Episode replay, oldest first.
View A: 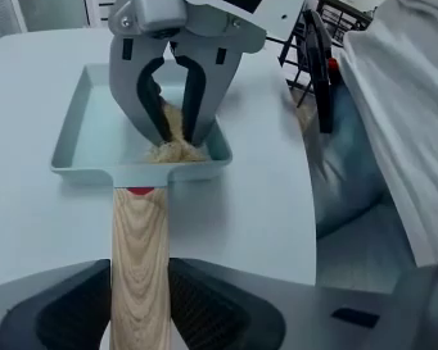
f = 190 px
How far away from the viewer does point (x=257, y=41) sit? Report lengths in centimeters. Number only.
12.5
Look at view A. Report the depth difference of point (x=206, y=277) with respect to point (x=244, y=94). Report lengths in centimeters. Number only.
-24.2
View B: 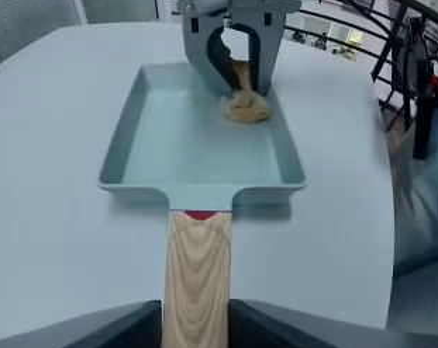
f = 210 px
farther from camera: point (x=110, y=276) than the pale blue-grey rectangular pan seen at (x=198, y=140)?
nope
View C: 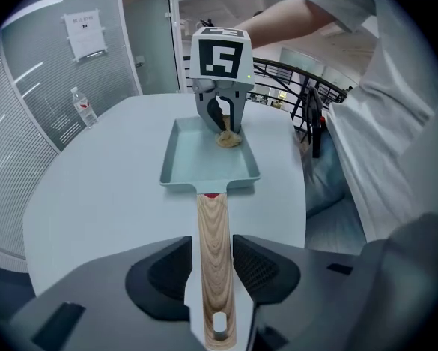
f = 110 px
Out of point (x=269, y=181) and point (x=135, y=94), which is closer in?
point (x=269, y=181)
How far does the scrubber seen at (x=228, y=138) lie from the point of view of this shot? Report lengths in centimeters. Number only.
24.2
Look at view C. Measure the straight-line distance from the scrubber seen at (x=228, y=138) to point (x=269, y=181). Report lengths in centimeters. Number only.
12.3
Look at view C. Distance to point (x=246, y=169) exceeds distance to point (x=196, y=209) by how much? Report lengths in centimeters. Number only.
4.5
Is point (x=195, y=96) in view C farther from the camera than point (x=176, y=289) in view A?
yep
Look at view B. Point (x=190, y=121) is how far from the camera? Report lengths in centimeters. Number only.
24.0
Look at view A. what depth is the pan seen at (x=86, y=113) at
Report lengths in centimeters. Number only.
20.3
